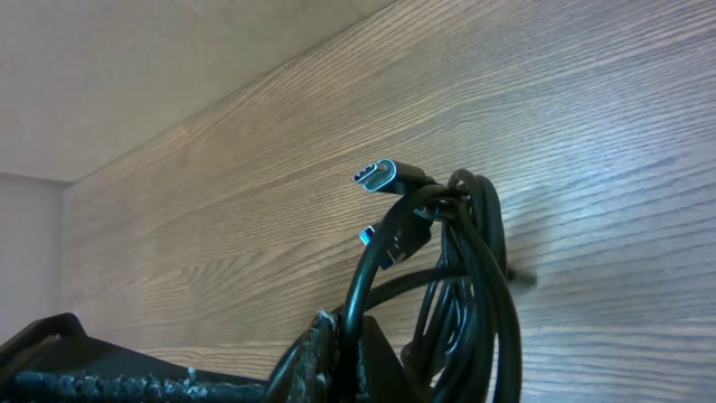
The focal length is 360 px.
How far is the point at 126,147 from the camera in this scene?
27.78 inches

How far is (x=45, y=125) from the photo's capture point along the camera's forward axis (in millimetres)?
592

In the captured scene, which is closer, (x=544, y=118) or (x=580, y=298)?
(x=580, y=298)

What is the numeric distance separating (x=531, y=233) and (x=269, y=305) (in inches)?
13.14

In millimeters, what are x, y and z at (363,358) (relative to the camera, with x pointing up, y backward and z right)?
(-31, -70, 2)

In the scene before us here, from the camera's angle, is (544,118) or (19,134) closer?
(544,118)

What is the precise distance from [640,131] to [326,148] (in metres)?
0.32

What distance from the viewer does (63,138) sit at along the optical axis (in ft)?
2.10

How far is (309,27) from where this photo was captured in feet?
1.49

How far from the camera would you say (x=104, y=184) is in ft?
2.53

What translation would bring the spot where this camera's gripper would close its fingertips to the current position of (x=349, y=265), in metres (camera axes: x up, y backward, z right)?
(-0.042, -0.328, -0.006)

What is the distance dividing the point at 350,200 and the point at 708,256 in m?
0.32

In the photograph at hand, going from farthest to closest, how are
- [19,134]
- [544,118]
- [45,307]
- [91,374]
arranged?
1. [45,307]
2. [19,134]
3. [544,118]
4. [91,374]

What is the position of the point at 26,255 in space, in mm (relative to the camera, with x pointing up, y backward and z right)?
(-125, -803, -734)

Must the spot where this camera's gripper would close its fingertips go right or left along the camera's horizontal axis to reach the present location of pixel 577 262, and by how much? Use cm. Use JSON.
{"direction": "right", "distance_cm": 18.8}

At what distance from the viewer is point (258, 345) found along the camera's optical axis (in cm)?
48.4

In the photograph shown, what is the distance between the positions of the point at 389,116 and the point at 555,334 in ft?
0.88

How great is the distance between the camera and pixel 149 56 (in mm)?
465

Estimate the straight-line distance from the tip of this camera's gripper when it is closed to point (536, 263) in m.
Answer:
0.28

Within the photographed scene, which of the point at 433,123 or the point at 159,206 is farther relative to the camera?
the point at 159,206

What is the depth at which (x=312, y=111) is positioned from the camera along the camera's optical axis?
0.48m

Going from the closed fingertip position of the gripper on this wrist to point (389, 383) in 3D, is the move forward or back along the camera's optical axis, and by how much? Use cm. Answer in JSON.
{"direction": "back", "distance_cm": 3.5}

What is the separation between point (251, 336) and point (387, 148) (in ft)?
1.03

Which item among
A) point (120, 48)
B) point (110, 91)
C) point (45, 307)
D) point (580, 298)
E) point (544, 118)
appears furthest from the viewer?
point (45, 307)

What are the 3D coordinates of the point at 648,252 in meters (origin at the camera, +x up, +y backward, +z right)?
(-0.041, -0.279, 0.228)

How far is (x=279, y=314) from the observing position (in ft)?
1.54

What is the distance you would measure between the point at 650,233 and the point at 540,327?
0.11 m
